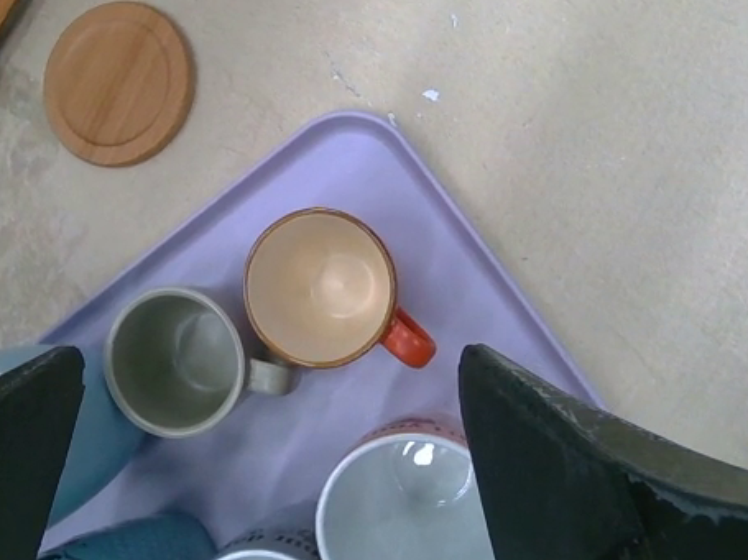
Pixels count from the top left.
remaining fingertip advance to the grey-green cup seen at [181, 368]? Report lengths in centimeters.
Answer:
The grey-green cup seen at [181, 368]: 9.5 centimeters.
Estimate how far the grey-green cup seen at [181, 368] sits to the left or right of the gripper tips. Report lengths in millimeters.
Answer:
Roughly 53 millimeters to the left for the grey-green cup seen at [181, 368].
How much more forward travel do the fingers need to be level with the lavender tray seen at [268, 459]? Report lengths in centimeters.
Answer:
About 5.9 centimeters, forward only.
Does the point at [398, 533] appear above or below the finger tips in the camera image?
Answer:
The point at [398, 533] appears below the finger tips in the camera image.
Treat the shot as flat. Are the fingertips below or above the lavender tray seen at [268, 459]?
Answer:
The fingertips appear above the lavender tray seen at [268, 459] in the shot.
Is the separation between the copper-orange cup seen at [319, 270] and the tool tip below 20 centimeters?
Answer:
yes
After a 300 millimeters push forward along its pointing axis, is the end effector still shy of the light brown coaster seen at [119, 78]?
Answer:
no
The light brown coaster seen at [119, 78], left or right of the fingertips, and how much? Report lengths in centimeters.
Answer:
9.0 centimeters to the left or so.
